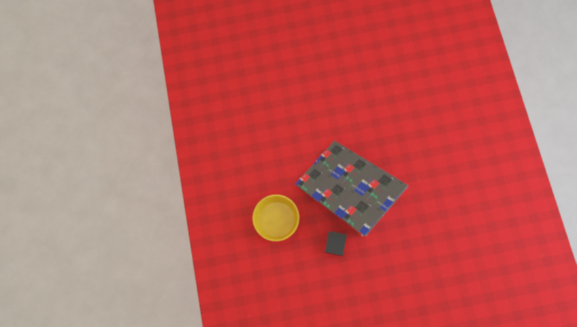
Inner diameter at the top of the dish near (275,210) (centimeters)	7.6
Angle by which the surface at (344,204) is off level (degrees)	29
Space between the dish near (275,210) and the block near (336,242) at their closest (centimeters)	5.4
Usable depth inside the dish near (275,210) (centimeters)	2.3
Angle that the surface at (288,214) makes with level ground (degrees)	0
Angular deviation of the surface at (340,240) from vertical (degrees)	90
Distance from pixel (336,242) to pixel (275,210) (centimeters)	12.2
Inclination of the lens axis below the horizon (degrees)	76
